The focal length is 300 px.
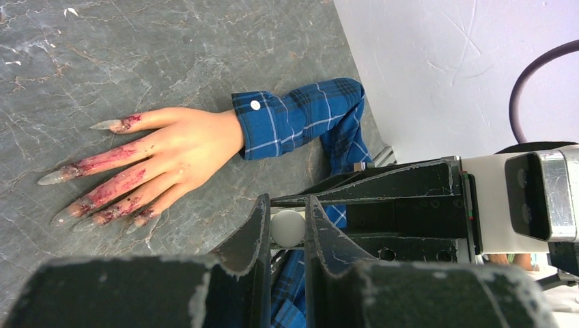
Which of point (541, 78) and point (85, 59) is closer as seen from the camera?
point (85, 59)

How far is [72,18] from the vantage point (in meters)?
0.269

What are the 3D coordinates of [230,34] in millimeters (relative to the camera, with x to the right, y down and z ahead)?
(-91, -186, 420)

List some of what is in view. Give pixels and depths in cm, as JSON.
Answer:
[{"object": "nails", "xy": [53, 178], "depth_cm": 22.8}, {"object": "white cap", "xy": [287, 227], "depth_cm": 11.7}, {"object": "blue plaid sleeve", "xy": [293, 123], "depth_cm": 41.0}]

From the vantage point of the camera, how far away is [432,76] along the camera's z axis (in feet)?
2.250

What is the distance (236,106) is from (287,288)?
0.241 m

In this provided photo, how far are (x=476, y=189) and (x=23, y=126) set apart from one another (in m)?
0.330

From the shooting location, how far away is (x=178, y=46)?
0.349 m

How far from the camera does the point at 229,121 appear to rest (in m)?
0.333

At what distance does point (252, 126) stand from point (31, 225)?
216 millimetres

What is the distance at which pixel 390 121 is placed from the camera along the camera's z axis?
77.8 centimetres

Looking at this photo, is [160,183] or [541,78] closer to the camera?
[160,183]

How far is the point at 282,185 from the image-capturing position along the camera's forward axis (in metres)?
0.442

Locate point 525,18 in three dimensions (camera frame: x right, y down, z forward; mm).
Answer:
(446, -282, 564)

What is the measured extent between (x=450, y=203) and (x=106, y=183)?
26.2cm

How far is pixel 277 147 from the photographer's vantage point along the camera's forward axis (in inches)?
14.82

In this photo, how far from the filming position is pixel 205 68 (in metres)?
0.374

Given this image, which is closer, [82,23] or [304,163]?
[82,23]
